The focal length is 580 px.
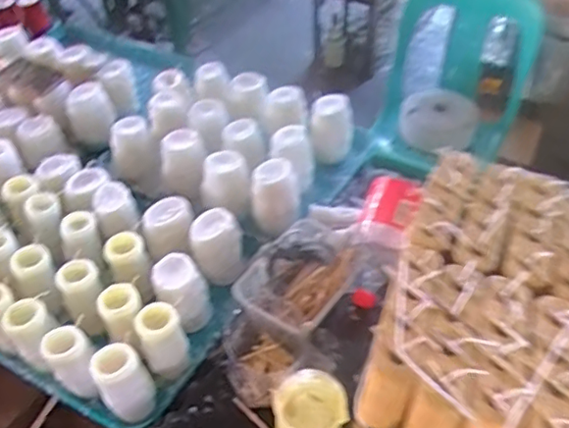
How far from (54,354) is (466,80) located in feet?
4.33

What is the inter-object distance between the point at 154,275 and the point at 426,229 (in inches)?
14.67

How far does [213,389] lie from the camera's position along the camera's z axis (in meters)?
0.74

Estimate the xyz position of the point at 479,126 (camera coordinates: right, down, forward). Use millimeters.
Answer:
(546, -246, 1628)

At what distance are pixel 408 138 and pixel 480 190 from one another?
1010 millimetres

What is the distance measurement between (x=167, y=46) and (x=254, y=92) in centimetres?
173.4

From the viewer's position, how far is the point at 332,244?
2.682ft

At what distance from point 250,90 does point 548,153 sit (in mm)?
1426

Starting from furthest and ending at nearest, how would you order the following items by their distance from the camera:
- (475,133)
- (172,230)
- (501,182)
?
(475,133)
(172,230)
(501,182)

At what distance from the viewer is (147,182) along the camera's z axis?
3.450ft

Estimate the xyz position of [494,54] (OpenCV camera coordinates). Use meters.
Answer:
(0.725, -0.550, 2.001)

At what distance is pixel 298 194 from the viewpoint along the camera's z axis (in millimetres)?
955

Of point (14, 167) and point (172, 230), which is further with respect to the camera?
point (14, 167)

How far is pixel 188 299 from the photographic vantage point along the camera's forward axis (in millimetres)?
776

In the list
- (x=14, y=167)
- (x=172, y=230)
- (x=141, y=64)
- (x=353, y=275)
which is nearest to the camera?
(x=353, y=275)

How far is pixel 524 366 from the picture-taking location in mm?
523

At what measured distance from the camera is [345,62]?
2.58m

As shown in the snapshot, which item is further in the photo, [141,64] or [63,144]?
[141,64]

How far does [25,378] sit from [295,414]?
1.282ft

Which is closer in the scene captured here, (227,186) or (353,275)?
(353,275)

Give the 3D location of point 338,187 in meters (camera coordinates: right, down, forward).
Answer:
(0.097, -0.046, 1.032)

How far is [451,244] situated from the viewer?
2.049 feet

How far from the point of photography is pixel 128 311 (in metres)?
0.77
